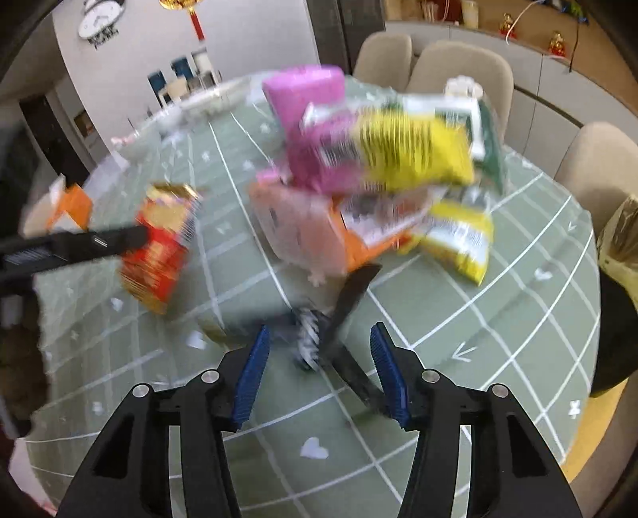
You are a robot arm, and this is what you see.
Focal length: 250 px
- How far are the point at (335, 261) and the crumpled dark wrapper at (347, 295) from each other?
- Roughly 3.2 cm
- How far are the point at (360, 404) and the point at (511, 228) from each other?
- Roughly 18.5 cm
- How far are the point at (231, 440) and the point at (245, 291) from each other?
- Roughly 10.5 cm
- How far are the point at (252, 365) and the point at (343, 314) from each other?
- Roughly 7.1 cm
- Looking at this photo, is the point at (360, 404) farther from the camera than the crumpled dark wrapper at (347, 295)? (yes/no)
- No
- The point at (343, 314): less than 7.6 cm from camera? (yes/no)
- No
